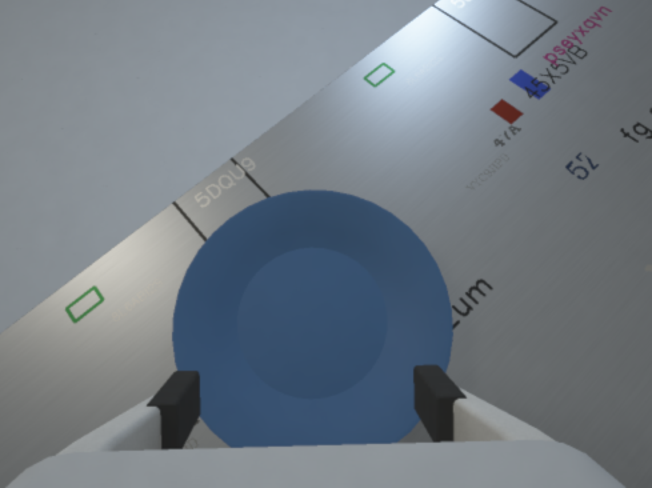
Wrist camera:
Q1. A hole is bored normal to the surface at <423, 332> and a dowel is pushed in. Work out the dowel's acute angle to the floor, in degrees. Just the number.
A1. 62

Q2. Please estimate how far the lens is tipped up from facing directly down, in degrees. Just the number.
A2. 22

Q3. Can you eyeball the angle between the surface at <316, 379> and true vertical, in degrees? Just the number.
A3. 90

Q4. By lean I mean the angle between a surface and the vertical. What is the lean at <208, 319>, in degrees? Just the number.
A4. 62

